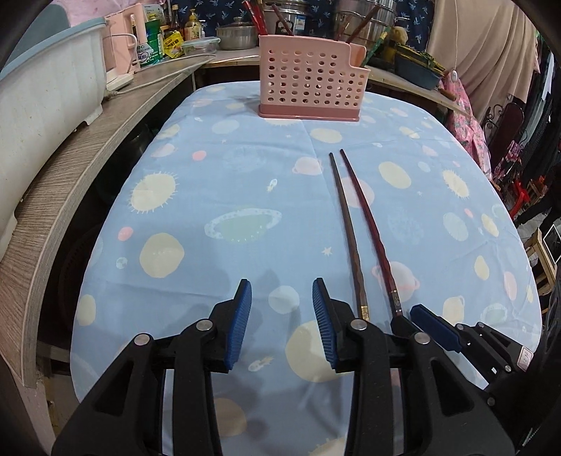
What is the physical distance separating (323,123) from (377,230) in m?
0.216

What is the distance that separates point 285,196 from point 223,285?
0.111 metres

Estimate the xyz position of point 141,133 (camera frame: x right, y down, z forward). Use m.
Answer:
(-0.344, -0.232, 0.414)

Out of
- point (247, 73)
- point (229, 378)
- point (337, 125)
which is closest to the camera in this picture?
point (229, 378)

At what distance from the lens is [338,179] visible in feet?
0.807

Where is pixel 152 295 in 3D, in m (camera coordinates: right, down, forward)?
(-0.112, 0.060, 0.157)

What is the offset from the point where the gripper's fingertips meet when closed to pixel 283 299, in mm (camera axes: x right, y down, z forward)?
(2, 23, 36)

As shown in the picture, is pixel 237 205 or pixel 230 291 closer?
pixel 230 291

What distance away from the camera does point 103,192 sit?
0.430 metres

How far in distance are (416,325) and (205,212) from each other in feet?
0.747

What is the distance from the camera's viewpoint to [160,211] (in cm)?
20.8

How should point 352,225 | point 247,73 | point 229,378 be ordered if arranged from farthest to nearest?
point 247,73
point 352,225
point 229,378

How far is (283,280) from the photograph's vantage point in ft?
0.574

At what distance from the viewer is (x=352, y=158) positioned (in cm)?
27.5

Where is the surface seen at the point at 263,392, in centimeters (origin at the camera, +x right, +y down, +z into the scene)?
(-1.3, 11.9, 12.2)

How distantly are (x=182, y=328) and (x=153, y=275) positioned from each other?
2.22 inches

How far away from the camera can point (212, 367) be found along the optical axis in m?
0.064

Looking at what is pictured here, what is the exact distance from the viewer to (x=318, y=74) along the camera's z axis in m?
0.270

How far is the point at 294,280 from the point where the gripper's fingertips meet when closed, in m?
0.048

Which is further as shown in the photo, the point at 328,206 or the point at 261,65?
the point at 261,65

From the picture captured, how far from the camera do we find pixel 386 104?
435mm

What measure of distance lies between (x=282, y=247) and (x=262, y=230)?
26 millimetres

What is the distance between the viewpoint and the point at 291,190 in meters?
0.233

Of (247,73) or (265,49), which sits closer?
(265,49)

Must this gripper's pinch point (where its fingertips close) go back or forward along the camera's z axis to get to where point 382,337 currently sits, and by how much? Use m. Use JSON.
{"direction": "back", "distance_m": 0.063}

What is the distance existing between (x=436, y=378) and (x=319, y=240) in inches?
6.28

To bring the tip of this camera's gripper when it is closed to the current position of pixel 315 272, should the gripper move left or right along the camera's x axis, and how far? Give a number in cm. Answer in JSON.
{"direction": "right", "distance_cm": 2.9}
